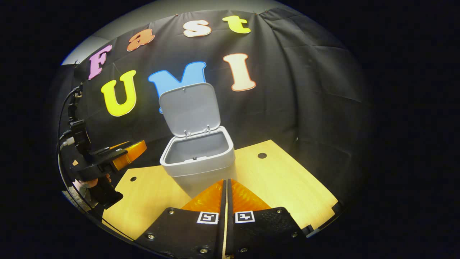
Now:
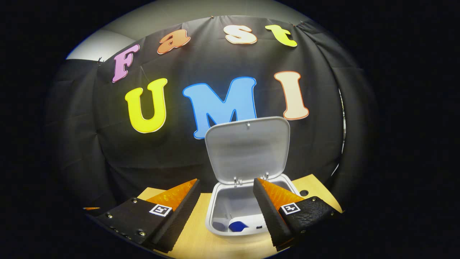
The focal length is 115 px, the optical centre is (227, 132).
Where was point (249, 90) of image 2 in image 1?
[201, 71]
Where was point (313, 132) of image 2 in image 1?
[263, 101]
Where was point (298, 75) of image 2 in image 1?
[245, 56]
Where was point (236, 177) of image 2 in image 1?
[185, 130]
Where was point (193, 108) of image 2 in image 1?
[157, 90]
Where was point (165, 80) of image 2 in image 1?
[134, 71]
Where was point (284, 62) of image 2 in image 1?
[234, 46]
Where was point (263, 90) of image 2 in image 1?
[212, 70]
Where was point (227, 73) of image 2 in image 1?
[183, 60]
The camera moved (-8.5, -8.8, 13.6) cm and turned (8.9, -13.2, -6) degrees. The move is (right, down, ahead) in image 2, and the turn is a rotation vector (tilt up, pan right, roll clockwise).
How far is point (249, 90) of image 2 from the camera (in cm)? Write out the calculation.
Match in image 1: (201, 71)
Lens distortion: too large to triangulate
Depth by eye ≈ 49.8 cm
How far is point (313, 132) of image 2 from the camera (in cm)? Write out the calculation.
Match in image 1: (263, 101)
Lens distortion: too large to triangulate
Depth by eye ≈ 53.8 cm
